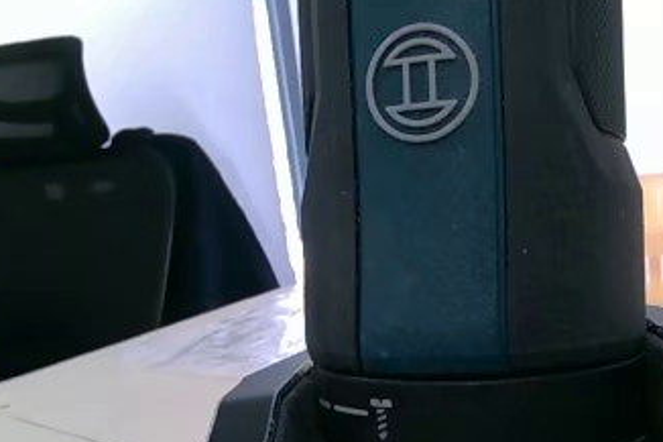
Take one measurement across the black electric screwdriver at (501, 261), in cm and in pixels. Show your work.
Actual size ≈ 3.5 cm
Edges: (308, 267), (642, 258)
Size in pixels = √((642 − 308)² + (267 − 258)²) = 334 px
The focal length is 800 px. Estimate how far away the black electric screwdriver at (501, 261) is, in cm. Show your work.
Distance = focal length × actual size ÷ size in pixels = 800 × 3.5 ÷ 334 = 8.4 cm
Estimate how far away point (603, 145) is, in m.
0.08
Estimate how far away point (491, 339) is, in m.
0.08
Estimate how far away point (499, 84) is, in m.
0.08
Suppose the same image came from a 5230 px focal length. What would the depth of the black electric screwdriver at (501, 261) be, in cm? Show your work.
Distance = focal length × actual size ÷ size in pixels = 5230 × 3.5 ÷ 334 = 54.8 cm
